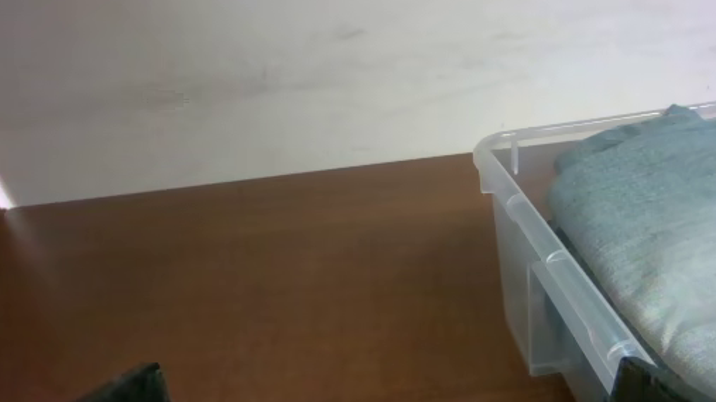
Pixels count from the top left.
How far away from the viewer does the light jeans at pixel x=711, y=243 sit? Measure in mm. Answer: 193 mm
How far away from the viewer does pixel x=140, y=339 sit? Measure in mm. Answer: 388 mm
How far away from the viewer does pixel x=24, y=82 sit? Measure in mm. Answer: 610 mm
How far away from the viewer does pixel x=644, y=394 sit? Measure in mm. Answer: 78 mm
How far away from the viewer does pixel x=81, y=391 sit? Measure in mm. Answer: 345 mm
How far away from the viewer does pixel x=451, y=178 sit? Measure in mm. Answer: 563 mm
